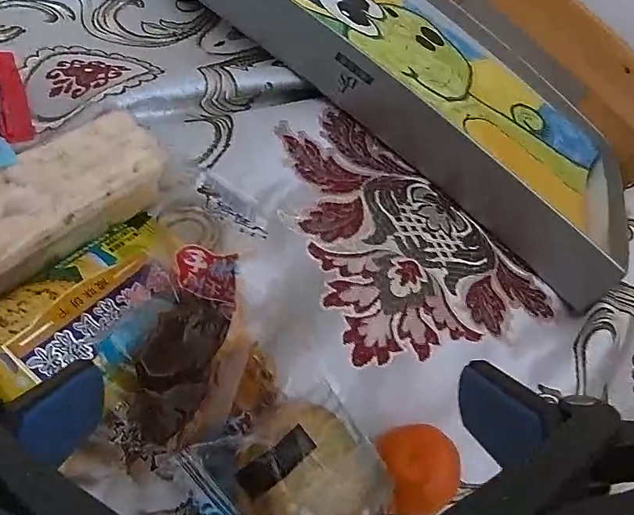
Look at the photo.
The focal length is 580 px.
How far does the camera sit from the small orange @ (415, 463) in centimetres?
20.5 centimeters.
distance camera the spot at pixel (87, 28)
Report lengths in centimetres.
30.2 centimeters.
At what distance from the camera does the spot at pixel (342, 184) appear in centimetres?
28.5 centimeters.
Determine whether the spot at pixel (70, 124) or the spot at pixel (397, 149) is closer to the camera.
The spot at pixel (70, 124).
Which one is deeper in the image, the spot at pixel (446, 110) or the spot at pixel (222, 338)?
The spot at pixel (446, 110).
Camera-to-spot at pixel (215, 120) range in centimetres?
27.4 centimeters.
